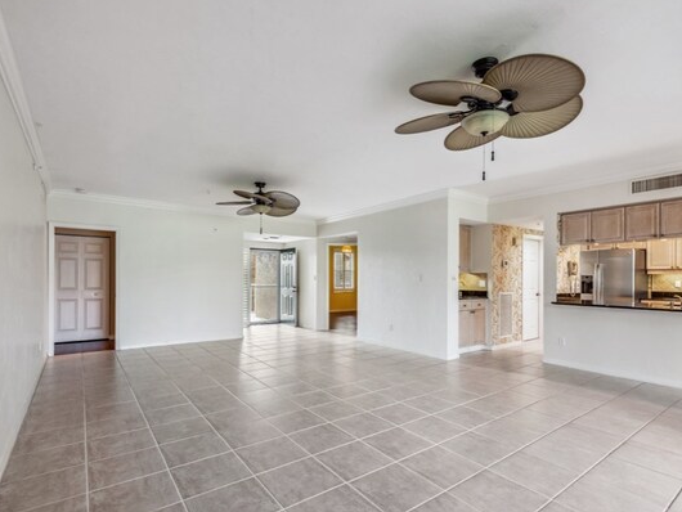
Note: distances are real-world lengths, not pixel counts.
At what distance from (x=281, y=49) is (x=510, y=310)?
21.1 feet

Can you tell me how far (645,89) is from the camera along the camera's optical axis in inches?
105

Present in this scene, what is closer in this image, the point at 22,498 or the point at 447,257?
the point at 22,498

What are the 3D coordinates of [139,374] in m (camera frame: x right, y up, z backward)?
(-2.67, -1.60, -5.05)

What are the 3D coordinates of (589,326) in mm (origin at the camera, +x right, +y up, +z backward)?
(3540, -1000, -5007)

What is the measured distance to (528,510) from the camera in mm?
1943

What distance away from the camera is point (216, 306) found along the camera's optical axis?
25.7 feet

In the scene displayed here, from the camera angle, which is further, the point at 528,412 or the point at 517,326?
the point at 517,326

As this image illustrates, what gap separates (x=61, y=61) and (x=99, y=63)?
0.23m

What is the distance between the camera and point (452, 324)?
583 centimetres

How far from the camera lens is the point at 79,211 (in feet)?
21.6

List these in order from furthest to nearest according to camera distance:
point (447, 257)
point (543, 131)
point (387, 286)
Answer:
point (387, 286), point (447, 257), point (543, 131)

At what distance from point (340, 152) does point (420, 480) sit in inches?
129

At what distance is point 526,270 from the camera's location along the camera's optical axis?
24.8ft

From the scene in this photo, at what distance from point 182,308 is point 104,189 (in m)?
2.47

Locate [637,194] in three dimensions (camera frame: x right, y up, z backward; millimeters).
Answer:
(3805, 776, -4576)

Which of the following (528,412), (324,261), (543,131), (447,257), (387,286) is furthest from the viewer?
(324,261)

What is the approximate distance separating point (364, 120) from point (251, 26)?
1360 millimetres

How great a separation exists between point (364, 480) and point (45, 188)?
6245 millimetres

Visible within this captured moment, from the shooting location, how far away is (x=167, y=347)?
6894mm

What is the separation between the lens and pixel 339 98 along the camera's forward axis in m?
2.98

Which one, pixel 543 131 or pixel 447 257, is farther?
pixel 447 257

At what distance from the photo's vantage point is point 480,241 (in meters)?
6.92
